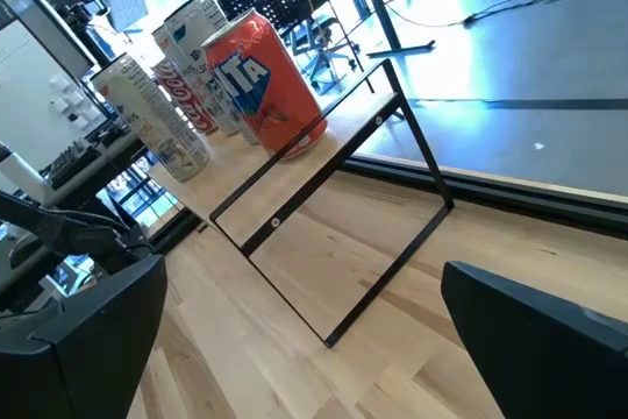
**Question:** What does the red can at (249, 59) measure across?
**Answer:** 0.058 meters

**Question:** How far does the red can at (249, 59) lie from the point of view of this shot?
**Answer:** 0.294 meters

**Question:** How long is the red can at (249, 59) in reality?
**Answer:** 0.101 meters

